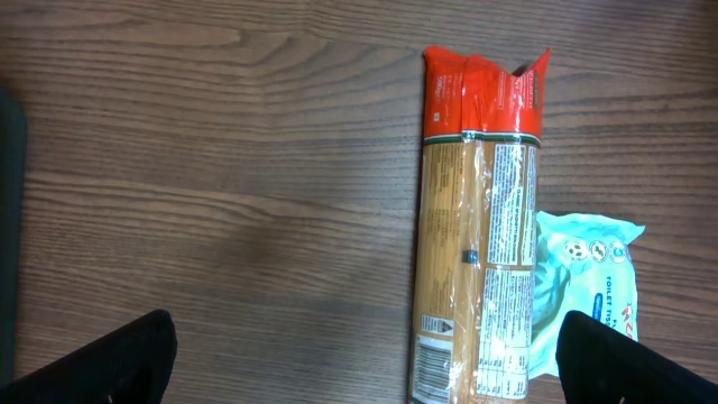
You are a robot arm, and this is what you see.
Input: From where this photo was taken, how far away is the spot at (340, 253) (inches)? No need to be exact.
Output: That's 11 in.
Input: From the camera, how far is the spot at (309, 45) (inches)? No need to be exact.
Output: Roughly 11 in from the viewpoint.
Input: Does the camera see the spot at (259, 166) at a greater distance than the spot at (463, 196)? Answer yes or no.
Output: Yes.
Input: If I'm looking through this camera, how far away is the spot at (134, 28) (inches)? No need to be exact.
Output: Roughly 11 in from the viewpoint.
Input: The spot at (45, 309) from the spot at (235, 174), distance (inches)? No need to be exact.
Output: Just about 7 in.
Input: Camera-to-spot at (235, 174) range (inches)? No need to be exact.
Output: It's about 11 in away.
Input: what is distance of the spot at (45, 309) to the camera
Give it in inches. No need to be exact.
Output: I'd estimate 11 in.
